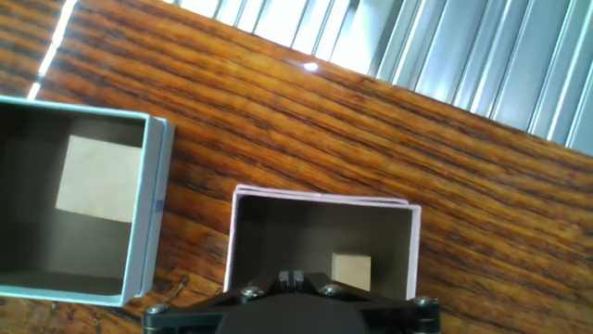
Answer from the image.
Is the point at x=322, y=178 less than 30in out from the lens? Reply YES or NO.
YES.
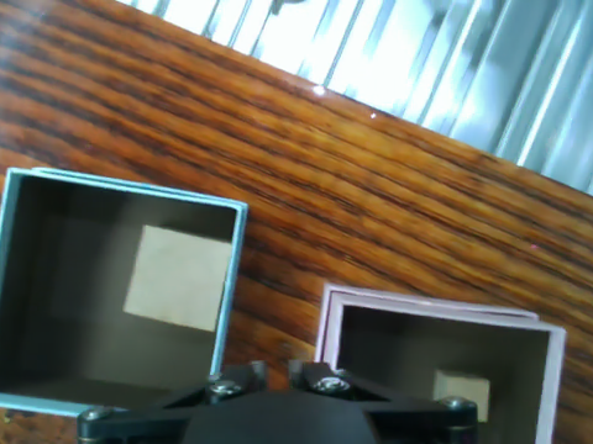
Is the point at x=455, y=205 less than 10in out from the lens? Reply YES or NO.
NO.
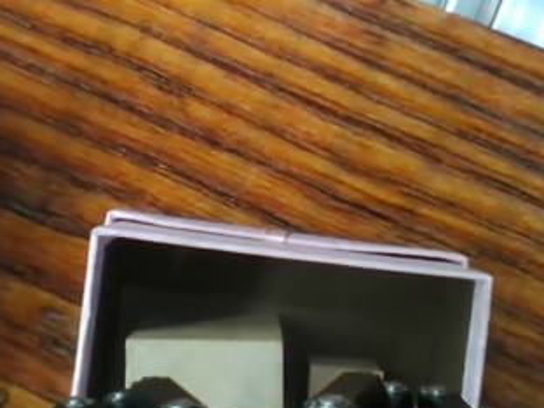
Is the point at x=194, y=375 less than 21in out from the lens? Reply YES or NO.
YES.
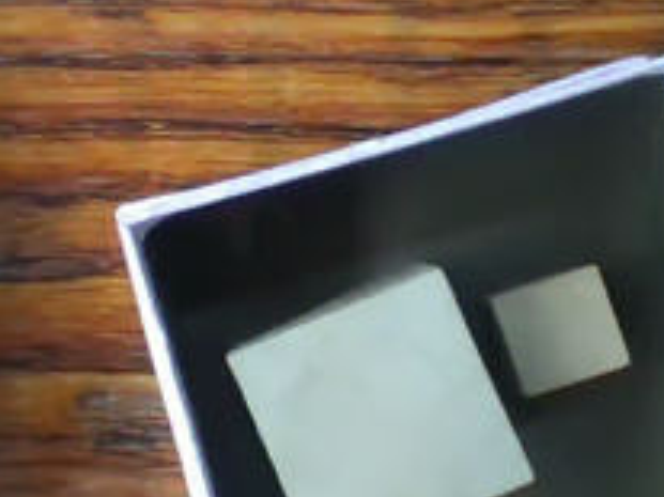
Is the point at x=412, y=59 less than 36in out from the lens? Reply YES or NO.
YES.
